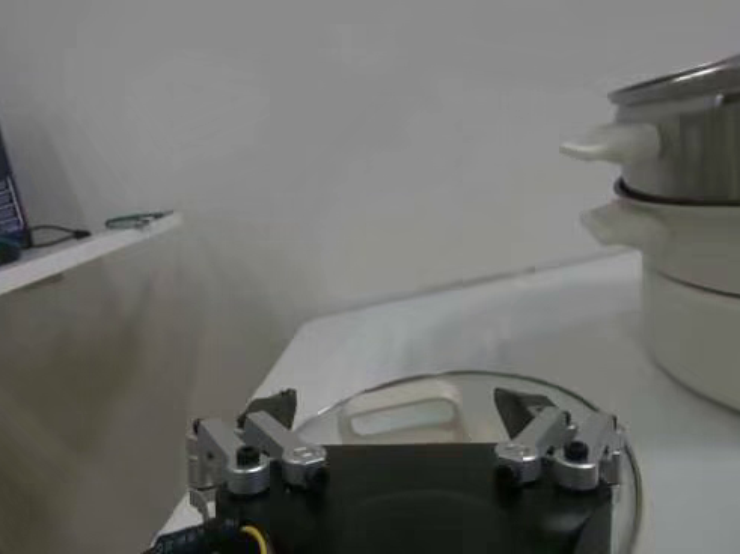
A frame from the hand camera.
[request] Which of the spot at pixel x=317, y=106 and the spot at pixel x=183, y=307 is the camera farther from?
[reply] spot at pixel x=183, y=307
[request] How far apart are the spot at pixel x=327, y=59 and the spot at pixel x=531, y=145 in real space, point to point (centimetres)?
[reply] 29.7
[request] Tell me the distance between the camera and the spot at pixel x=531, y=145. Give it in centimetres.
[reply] 66.5
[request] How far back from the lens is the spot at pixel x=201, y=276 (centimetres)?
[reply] 79.8
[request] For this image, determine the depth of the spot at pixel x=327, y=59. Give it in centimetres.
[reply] 67.5
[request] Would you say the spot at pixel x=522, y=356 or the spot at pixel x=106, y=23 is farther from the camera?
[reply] spot at pixel x=106, y=23
